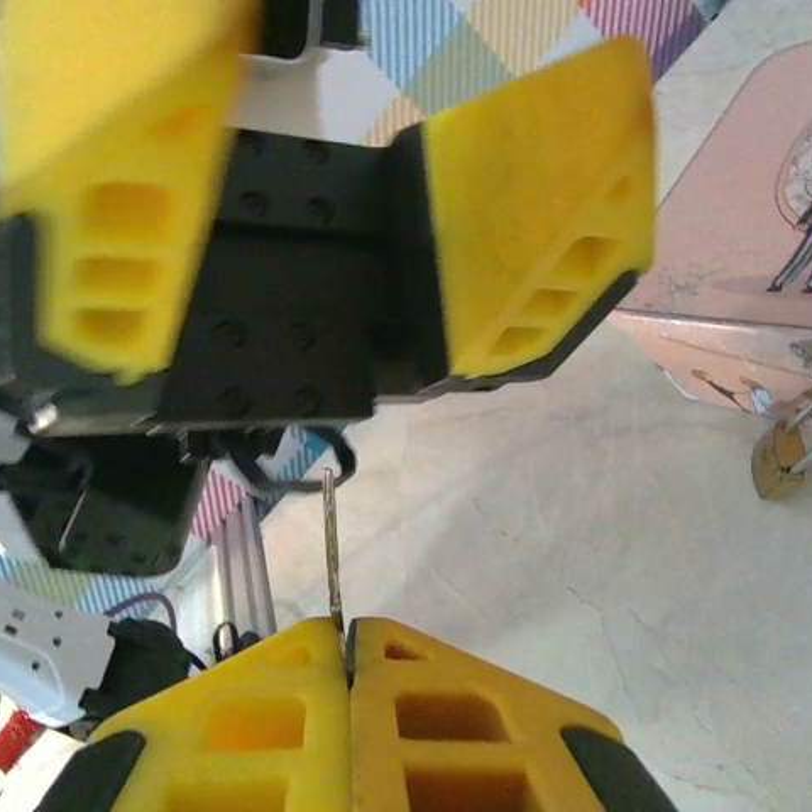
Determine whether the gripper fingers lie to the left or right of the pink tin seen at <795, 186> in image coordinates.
left
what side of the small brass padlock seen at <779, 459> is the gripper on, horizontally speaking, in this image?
left
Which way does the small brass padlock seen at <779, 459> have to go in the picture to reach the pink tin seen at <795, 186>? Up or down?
up
